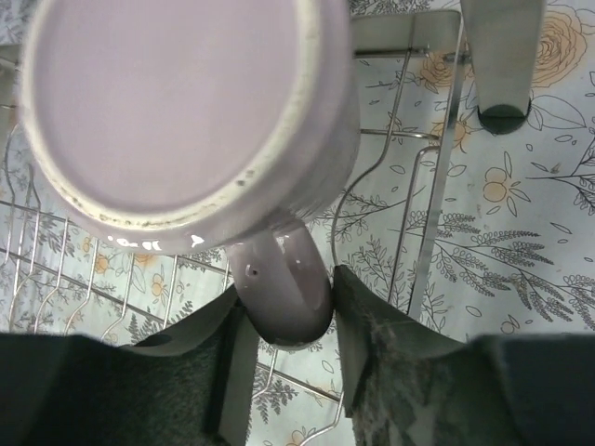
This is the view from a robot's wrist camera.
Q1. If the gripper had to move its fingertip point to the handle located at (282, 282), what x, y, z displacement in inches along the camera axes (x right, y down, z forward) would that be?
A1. (-0.2, -0.1, -1.8)

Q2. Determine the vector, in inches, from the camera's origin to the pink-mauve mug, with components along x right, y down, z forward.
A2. (-1.1, -1.0, 3.5)

